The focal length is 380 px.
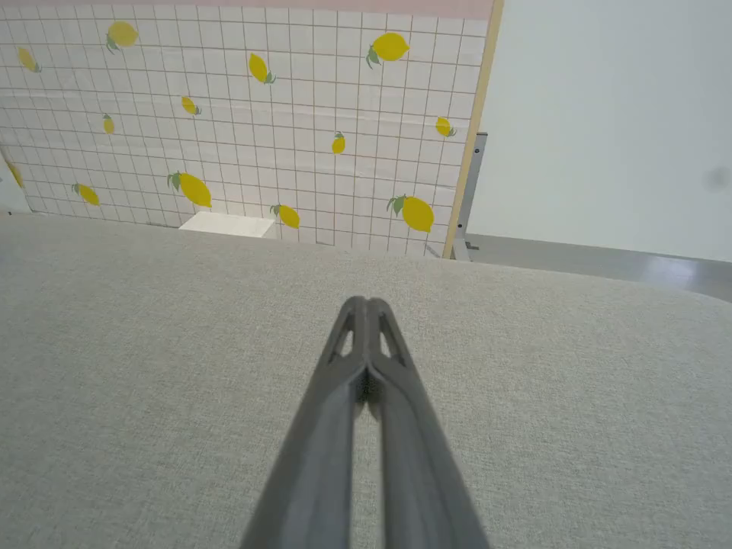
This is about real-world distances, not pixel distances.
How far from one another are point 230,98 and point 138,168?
1.121ft

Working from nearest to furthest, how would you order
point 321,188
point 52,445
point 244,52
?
1. point 52,445
2. point 244,52
3. point 321,188

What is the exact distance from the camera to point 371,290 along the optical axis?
0.378 metres

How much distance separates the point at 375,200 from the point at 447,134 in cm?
22.6

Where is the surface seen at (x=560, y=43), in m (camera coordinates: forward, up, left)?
(0.861, 0.533, -0.446)

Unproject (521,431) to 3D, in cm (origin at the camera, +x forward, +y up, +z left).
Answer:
(25.1, -10.4, -10.3)

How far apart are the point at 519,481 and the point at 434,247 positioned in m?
0.785

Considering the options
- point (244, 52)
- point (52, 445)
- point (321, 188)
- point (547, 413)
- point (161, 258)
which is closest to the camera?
point (52, 445)

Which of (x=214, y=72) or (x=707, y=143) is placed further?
(x=707, y=143)

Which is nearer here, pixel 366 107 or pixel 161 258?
pixel 161 258

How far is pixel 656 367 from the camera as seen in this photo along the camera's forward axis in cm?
32.1

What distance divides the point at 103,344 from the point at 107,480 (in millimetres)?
121

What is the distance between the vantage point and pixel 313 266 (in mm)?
411

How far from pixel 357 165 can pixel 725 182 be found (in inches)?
38.00

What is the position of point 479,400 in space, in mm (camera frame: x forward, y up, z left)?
(270, -90, -81)

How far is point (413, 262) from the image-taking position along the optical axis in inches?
17.11

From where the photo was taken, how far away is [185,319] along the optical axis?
0.318 metres

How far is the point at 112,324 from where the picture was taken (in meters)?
0.307

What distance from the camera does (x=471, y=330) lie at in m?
0.337

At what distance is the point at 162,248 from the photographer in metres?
0.423

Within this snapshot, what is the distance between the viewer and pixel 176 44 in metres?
0.788

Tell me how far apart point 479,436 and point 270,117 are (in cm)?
82.2

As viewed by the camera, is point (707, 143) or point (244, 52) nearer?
point (244, 52)
